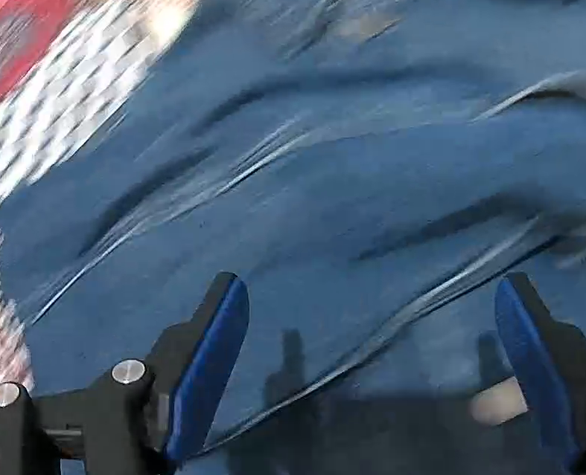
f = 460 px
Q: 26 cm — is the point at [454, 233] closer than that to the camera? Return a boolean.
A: true
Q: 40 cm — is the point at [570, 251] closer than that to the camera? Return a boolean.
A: true
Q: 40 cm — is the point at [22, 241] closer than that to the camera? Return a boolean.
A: true
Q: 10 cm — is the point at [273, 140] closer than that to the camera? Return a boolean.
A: false
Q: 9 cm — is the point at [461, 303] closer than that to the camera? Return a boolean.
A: false
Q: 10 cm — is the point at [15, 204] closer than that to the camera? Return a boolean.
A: false
